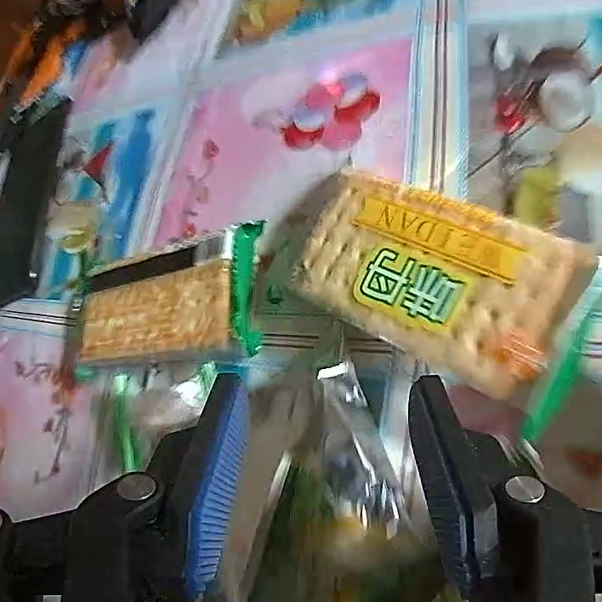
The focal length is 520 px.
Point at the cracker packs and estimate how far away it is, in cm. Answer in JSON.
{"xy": [442, 294], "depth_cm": 14.5}
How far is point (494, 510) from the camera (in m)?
0.07
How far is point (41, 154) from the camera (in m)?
0.34
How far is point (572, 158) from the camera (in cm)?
16.2
